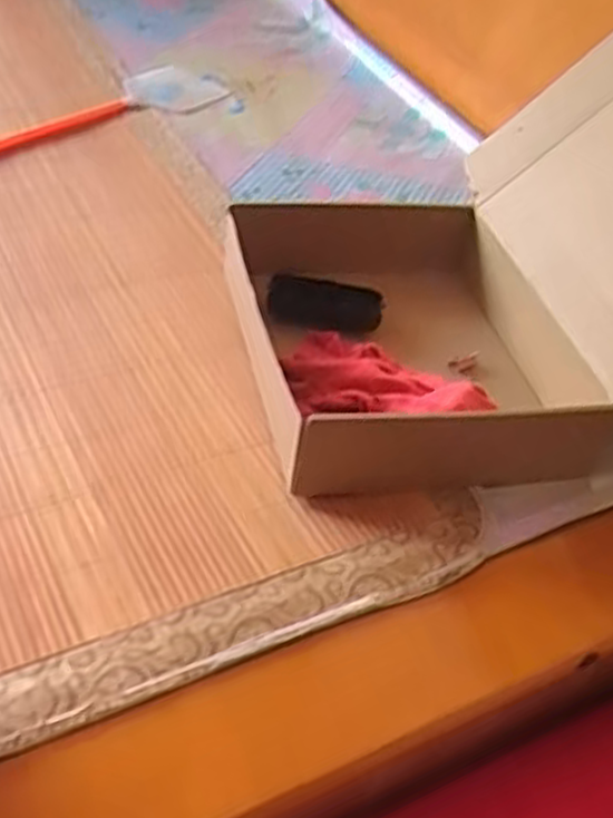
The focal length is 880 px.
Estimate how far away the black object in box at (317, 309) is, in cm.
85.9
